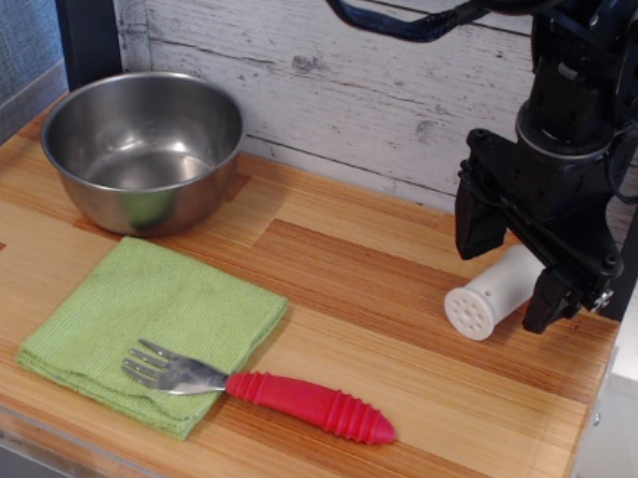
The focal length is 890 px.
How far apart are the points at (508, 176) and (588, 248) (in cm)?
5.2
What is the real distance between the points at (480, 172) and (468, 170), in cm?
1.1
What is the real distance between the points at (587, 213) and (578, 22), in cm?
12.9
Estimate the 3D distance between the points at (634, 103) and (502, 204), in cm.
9.4
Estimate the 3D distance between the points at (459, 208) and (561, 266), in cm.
6.5
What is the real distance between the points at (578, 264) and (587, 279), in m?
0.008
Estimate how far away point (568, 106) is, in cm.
35.1
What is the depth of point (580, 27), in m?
0.29
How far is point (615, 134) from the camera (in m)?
0.37
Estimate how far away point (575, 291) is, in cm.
40.4
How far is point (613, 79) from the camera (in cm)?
34.0
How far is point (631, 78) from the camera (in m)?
0.33
